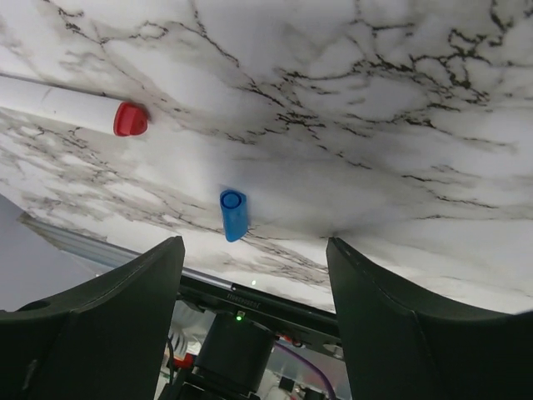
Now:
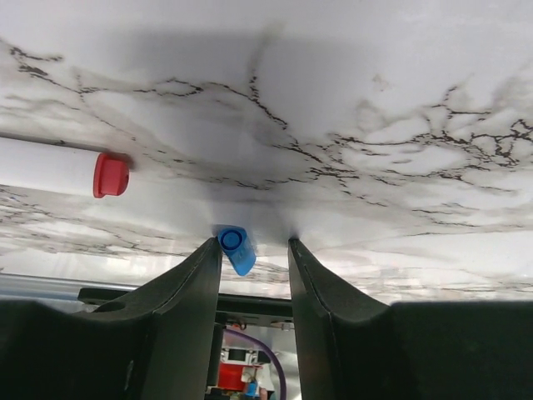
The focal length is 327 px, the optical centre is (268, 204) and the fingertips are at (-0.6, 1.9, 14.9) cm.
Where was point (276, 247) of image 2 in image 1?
[289, 226]
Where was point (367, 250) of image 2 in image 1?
[383, 240]
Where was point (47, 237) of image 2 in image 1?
[123, 201]
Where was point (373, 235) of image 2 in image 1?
[378, 216]
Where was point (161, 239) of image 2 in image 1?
[196, 208]
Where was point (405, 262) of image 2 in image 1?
[435, 267]
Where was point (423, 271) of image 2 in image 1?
[464, 285]
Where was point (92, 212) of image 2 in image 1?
[141, 172]
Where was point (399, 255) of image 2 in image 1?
[421, 252]
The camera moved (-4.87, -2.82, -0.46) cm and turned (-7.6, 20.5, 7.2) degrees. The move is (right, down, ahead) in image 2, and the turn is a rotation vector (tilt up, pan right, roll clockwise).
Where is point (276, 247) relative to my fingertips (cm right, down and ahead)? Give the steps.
Match in image 1: (289, 226)
Lens distortion: small
With the camera's turn undone = (289, 226) rotated by (7.6, -20.5, -7.2) degrees = (169, 187)
Parallax in x = 169 - 276 = -107 px
Pixels from centre = 169 - 268 = -99 px
Depth = (focal length * move right - pixels from centre * move ahead) / parallax = (327 * (-4.87) - (-99) * (-0.46)) / (-107) = (-1592.49 - 45.54) / (-107) = -1638.03 / (-107) = 15.3 cm
Right of the camera = (x - centre x) * depth / focal length = (276 - 268) * 15.3 / 327 = 0.4 cm
Down from the camera = (y - centre y) * depth / focal length = (247 - 204) * 15.3 / 327 = 2.0 cm
Offset = (right, down, depth) - fingertips = (0.4, 2.0, 15.3) - (-0.6, 1.9, 14.9) = (1.0, 0.1, 0.4) cm
Between the fingers? yes
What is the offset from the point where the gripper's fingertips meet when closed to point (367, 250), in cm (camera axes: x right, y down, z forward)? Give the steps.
Match in image 1: (383, 240)
Lens distortion: small
With the camera's turn undone = (383, 240) rotated by (7.6, -20.5, -7.2) degrees = (262, 189)
Parallax in x = 262 - 367 = -105 px
Pixels from centre = 262 - 268 = -6 px
Depth = (focal length * move right - pixels from centre * move ahead) / parallax = (327 * (-4.87) - (-6) * (-0.46)) / (-105) = (-1592.49 - 2.76) / (-105) = -1595.25 / (-105) = 15.2 cm
Right of the camera = (x - centre x) * depth / focal length = (367 - 268) * 15.2 / 327 = 4.6 cm
Down from the camera = (y - centre y) * depth / focal length = (250 - 204) * 15.2 / 327 = 2.1 cm
Offset = (right, down, depth) - fingertips = (4.6, 2.1, 15.2) - (-0.6, 1.9, 14.9) = (5.2, 0.2, 0.3) cm
Between the fingers? no
